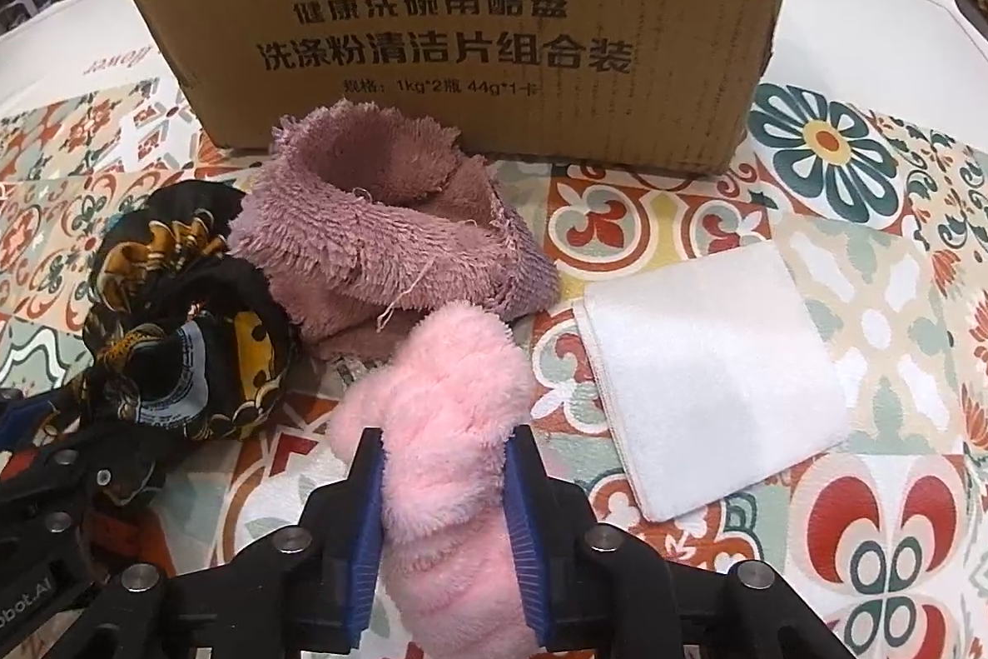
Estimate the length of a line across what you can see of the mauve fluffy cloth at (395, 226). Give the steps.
Real size ≈ 8.0 cm
Opposite edges: (280, 303), (489, 165)
Apparent size = √((489 − 280)² + (303 − 165)²) = 250 px
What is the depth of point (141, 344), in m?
0.123
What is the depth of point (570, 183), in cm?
18.9
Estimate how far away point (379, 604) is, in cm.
13.0
